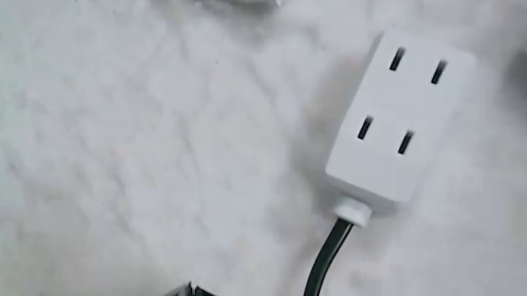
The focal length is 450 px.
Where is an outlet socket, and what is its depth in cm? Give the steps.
Location: (395, 125)
Opposite edges: (362, 199), (428, 45)
Apparent span = sqrt((428 - 362)**2 + (199 - 45)**2) = 168 px
Real span ~ 4.3 cm
Distance = focal length * real span / apparent span = 450 * 4.3 / 168 = 11.5 cm
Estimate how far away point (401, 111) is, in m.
0.120
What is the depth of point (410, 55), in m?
0.121
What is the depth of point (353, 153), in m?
0.123
